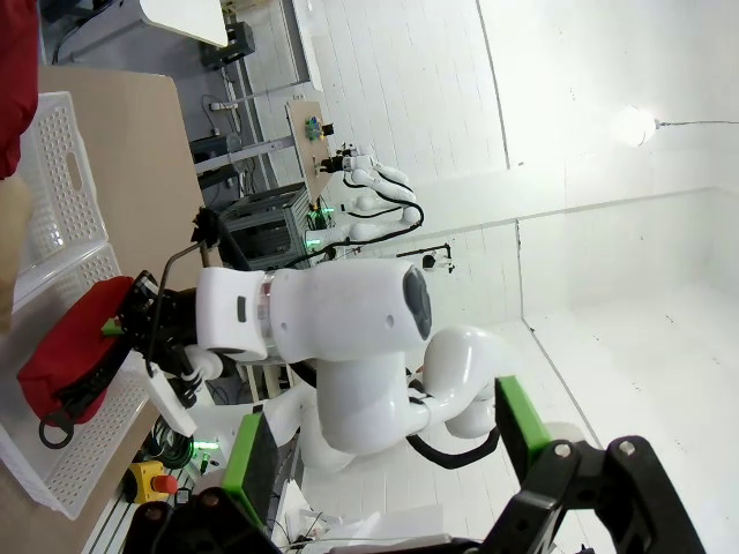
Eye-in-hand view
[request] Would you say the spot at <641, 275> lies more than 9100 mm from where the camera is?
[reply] No
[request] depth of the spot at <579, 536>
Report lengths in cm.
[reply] 184.5 cm
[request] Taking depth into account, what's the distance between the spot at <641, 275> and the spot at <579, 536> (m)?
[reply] 3.444 m
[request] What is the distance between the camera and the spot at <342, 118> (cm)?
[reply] 392.5 cm
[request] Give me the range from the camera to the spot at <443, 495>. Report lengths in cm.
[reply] 256.8 cm
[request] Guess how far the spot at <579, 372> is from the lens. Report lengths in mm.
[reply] 3449 mm
